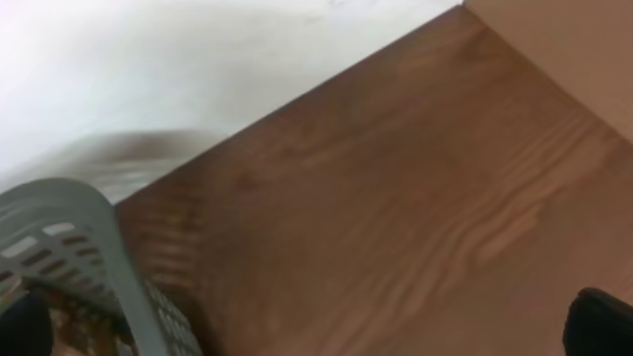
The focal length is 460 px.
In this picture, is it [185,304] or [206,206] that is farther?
[206,206]

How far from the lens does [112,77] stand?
508 millimetres

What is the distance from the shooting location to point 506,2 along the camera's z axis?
659 millimetres

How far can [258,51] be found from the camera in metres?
0.594

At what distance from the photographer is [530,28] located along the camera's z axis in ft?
2.119

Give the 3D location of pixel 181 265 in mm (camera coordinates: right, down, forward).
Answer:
(-180, 117, 609)

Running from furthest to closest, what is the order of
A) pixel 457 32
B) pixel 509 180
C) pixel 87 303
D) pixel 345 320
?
pixel 457 32 > pixel 509 180 > pixel 345 320 > pixel 87 303

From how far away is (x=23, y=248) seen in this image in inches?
15.09

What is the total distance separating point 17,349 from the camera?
0.085 meters

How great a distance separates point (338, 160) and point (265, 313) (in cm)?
22.9

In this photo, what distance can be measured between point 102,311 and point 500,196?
497 millimetres

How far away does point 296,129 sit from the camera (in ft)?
2.239

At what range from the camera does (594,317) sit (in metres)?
0.086

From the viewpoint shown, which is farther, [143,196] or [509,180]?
[143,196]

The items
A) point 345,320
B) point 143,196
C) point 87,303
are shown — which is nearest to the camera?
point 87,303

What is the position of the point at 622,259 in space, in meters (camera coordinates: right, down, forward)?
(0.363, 0.097, 0.537)

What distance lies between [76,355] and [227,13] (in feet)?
1.262

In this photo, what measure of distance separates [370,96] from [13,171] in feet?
1.586

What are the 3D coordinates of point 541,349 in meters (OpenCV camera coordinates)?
(0.250, 0.190, 0.506)

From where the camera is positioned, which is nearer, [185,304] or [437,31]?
[185,304]

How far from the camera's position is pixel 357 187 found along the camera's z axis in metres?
0.626

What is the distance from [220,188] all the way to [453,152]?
0.332 meters

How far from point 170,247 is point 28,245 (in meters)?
0.247
